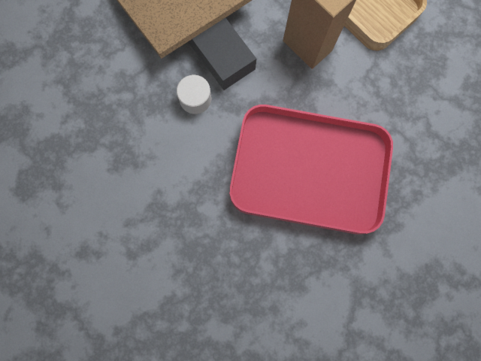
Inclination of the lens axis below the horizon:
80°
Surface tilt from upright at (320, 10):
1°
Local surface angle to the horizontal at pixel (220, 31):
0°
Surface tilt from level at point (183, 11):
11°
